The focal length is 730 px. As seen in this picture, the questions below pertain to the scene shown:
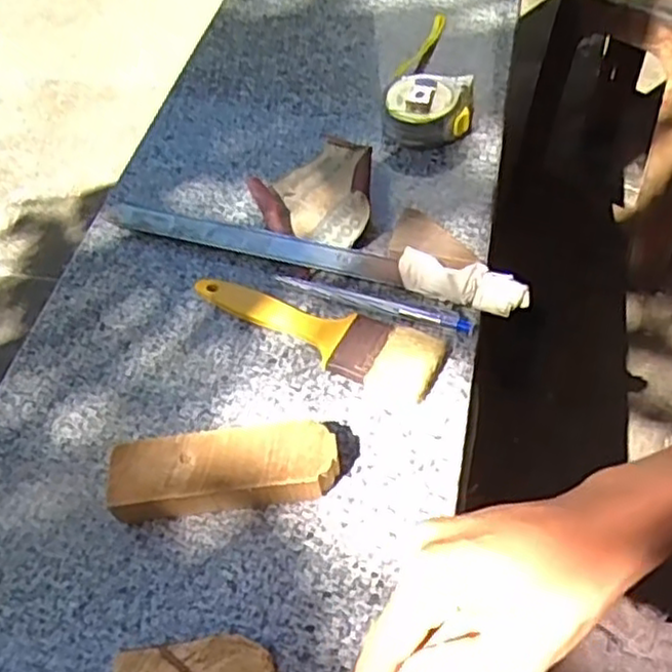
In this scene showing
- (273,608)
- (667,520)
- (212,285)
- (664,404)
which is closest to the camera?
(667,520)

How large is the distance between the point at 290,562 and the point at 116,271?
0.26 meters

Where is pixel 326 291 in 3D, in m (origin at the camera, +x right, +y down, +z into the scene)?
(-0.006, -0.030, 0.496)

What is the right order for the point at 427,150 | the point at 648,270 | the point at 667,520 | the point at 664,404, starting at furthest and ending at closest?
the point at 648,270, the point at 664,404, the point at 427,150, the point at 667,520

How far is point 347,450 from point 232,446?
0.07m

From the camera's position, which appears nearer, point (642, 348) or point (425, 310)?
point (425, 310)

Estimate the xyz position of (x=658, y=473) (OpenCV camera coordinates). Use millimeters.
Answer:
(129, 55, 288)

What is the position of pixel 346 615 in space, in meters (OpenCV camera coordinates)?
(0.005, 0.143, 0.370)

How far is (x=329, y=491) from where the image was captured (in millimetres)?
411

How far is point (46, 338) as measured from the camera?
49.7 cm

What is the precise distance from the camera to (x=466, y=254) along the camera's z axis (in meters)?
0.49

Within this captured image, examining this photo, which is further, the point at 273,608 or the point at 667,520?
the point at 273,608

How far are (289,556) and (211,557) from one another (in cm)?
4.3

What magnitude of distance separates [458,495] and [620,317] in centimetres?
92.0

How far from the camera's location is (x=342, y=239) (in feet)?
1.70

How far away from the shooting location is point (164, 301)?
1.664 ft

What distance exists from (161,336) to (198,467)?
0.12 metres

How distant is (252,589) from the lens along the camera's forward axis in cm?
38.3

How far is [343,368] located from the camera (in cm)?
45.1

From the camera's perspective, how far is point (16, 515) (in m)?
0.42

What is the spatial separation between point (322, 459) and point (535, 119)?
1.28 meters

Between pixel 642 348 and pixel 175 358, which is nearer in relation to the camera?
pixel 175 358

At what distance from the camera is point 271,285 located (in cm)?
50.8
